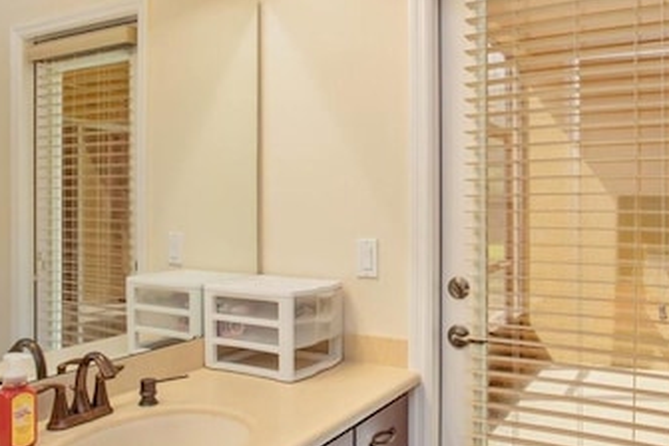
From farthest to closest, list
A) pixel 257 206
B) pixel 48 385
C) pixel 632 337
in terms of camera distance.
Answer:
pixel 257 206, pixel 632 337, pixel 48 385

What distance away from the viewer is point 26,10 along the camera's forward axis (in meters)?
1.43

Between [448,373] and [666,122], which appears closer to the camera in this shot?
[666,122]

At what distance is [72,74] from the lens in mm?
1541

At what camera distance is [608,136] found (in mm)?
1572

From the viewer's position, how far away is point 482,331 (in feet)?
5.76

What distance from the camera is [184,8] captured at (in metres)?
1.82

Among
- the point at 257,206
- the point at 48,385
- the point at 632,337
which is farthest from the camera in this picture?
the point at 257,206

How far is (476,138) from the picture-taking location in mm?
1747

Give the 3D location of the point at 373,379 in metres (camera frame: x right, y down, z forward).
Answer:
(0.11, 0.42, 1.69)

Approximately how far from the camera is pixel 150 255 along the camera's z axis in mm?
1753

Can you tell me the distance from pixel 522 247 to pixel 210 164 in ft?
3.15

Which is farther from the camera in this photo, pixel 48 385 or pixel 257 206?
pixel 257 206

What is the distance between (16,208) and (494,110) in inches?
48.1

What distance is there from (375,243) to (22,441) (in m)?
1.02

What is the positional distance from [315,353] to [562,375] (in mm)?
699

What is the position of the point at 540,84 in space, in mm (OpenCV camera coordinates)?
(547, -367, 1645)

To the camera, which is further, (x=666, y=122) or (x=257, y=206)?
(x=257, y=206)

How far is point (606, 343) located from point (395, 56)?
3.17 feet

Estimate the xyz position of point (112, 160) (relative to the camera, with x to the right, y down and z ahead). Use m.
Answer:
(-0.58, -0.16, 1.65)

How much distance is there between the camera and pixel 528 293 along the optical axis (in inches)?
66.2

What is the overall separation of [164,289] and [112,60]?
631 mm

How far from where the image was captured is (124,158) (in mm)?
1687
